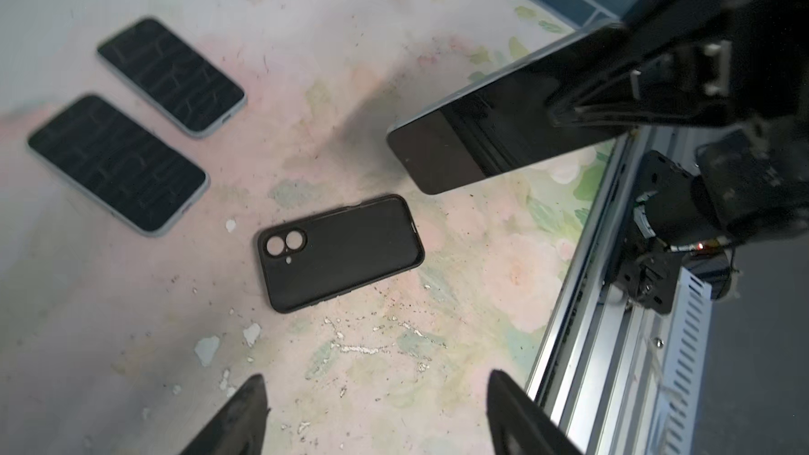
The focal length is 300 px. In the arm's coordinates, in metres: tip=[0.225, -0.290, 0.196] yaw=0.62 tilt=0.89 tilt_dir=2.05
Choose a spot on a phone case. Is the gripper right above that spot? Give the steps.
Phone case: at (342, 250)
Going straight down, the gripper lands at: (333, 365)
Error right in the image ≈ 0.004 m
Error up in the image ≈ 0.093 m
Image right, in the arm's axes = (cos(yaw), sin(yaw)) = (cos(0.62), sin(0.62)) = (0.814, 0.581)
Image up, in the arm's axes = (-sin(yaw), cos(yaw)) = (-0.581, 0.814)
Move = error right × image right + error up × image up = 0.004 × (0.814, 0.581) + 0.093 × (-0.581, 0.814) = (-0.051, 0.078) m
New position = tip + move = (0.225, -0.290) + (-0.051, 0.078) = (0.174, -0.212) m
Distance to move = √((-0.051)² + 0.078²) = 0.093 m
Lined up (within 0.02 m)? 0.093 ≥ 0.02, so no
